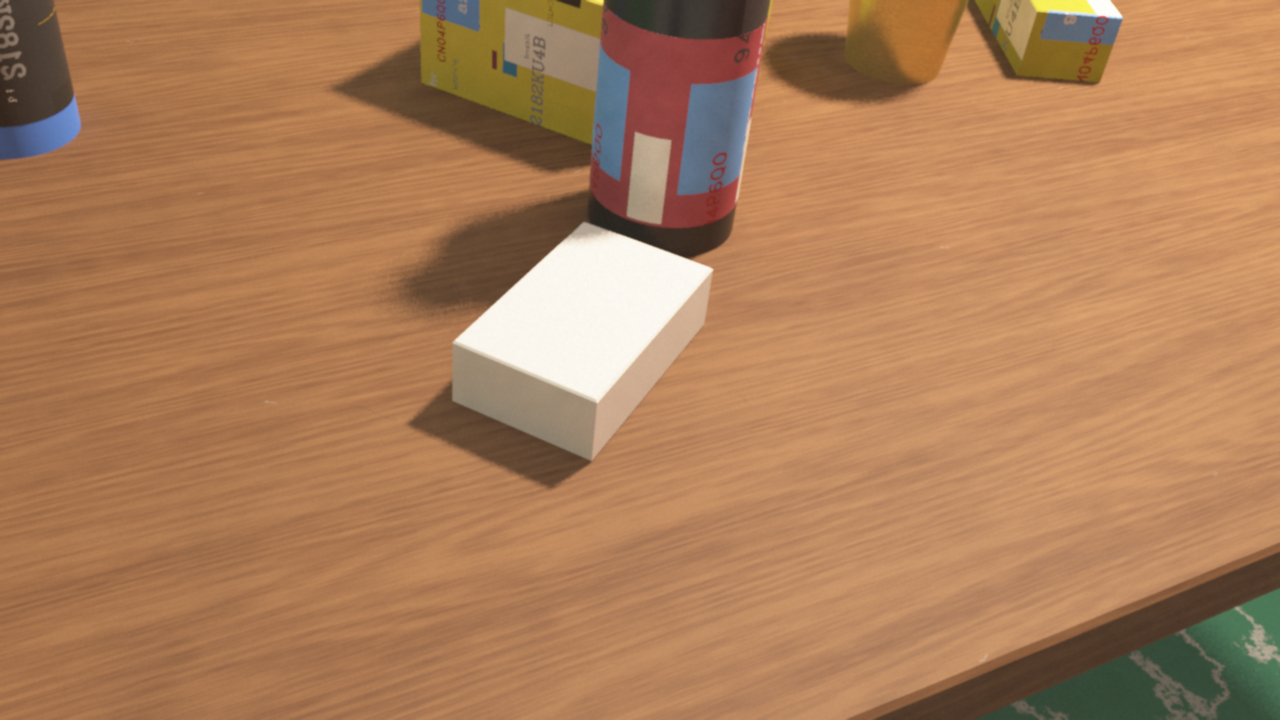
From the lens, the box at pixel (x=581, y=339) is about forty-one centimetres away.
Measured from the camera, the closer of the surface at (x=591, y=63) and the surface at (x=292, y=22) is the surface at (x=591, y=63).
Comparing the surface at (x=572, y=11) with the surface at (x=1234, y=623), the object at greater depth is the surface at (x=1234, y=623).
The surface at (x=1234, y=623) and the box at pixel (x=581, y=339) sit about one hundred twenty-one centimetres from each other.
